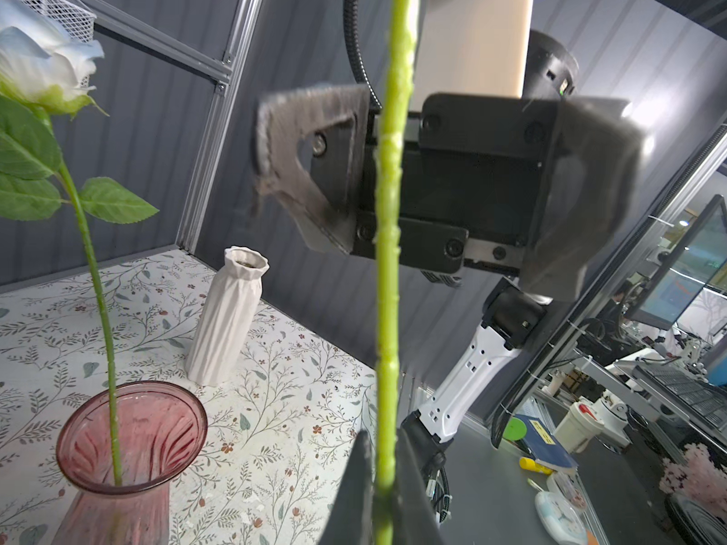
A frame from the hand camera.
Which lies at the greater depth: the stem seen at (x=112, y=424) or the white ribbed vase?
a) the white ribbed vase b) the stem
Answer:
a) the white ribbed vase
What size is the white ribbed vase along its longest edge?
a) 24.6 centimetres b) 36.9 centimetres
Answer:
a) 24.6 centimetres
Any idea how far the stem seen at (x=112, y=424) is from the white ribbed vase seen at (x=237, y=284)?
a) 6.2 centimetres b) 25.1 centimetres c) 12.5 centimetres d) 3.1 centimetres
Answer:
b) 25.1 centimetres
